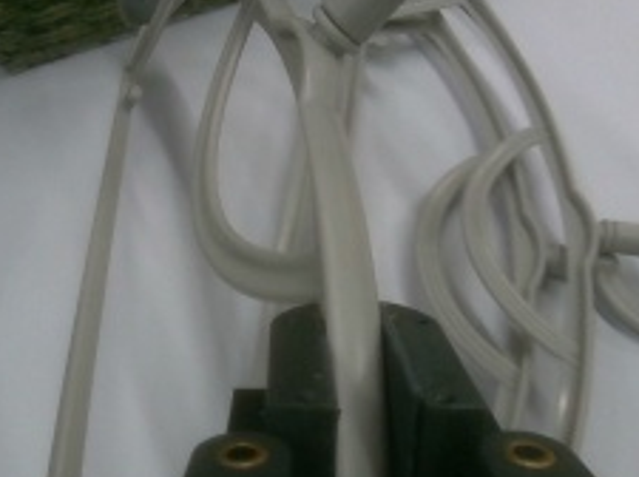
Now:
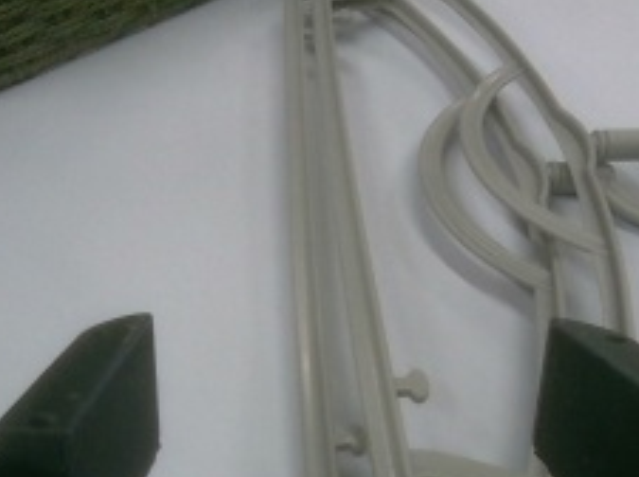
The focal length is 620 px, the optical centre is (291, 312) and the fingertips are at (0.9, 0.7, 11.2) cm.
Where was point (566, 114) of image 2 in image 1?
[579, 196]
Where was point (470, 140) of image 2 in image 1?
[471, 208]
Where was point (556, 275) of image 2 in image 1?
[523, 373]
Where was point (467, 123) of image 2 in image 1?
[474, 187]
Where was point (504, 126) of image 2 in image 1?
[516, 193]
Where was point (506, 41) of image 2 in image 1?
[540, 98]
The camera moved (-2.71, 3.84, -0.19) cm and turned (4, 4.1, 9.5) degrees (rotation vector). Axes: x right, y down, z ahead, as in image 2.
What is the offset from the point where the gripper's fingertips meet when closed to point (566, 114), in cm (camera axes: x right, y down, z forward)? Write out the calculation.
Match in image 1: (579, 196)
Lens distortion: small
With the camera's turn undone = (579, 196) rotated by (-4, -4.1, -9.5) degrees = (505, 202)
Disparity in y = 202 - 114 = 88 px
Pixels from centre = 202 - 312 = -110 px
Depth = (focal length * move down - pixels from centre * move ahead) / disparity = (620 * 3.84 - (-110) * (-0.19)) / 88 = (2380.8 - 20.9) / 88 = 2359.9 / 88 = 26.8 cm
Right of the camera = (x - centre x) * depth / focal length = (566 - 291) * 26.8 / 620 = 11.9 cm
Down from the camera = (y - centre y) * depth / focal length = (114 - 312) * 26.8 / 620 = -8.6 cm
From the fingertips = (right, down, depth) - fingertips = (11.9, -8.6, 26.8) - (0.9, 0.7, 11.2) = (11.0, -9.3, 15.6) cm
Between the fingers? no
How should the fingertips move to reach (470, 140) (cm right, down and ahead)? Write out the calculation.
Match in image 1: (471, 208)
Lens distortion: small
With the camera's turn undone = (471, 208) rotated by (-4, -4.1, -9.5) degrees = (407, 229)
Disparity in y = 229 - 140 = 89 px
Pixels from centre = 229 - 312 = -83 px
Depth = (focal length * move down - pixels from centre * move ahead) / disparity = (620 * 3.84 - (-83) * (-0.19)) / 89 = (2380.8 - 15.77) / 89 = 2365.03 / 89 = 26.6 cm
Right of the camera = (x - centre x) * depth / focal length = (470 - 291) * 26.6 / 620 = 7.7 cm
Down from the camera = (y - centre y) * depth / focal length = (140 - 312) * 26.6 / 620 = -7.4 cm
From the fingertips = (right, down, depth) - fingertips = (7.7, -7.4, 26.6) - (0.9, 0.7, 11.2) = (6.8, -8.1, 15.4) cm
Between the fingers? no
